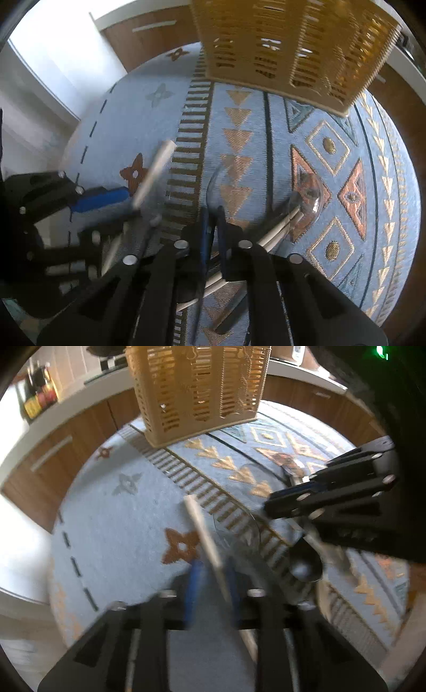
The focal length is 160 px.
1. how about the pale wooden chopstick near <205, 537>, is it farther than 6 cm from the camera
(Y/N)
Y
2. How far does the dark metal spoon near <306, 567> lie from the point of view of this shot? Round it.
12 cm
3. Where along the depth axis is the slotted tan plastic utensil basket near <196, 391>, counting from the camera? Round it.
15 cm
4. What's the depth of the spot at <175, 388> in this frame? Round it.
13 cm
